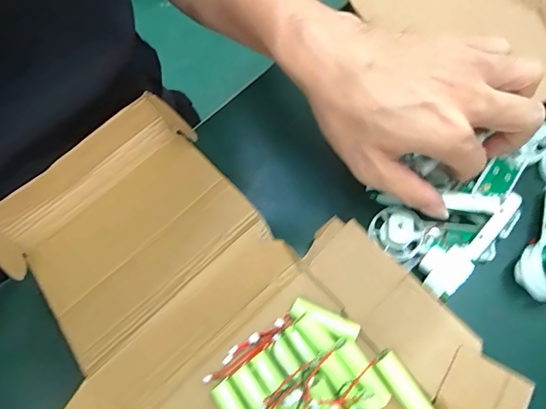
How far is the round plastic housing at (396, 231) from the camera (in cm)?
31.2
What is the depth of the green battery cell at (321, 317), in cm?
29.5
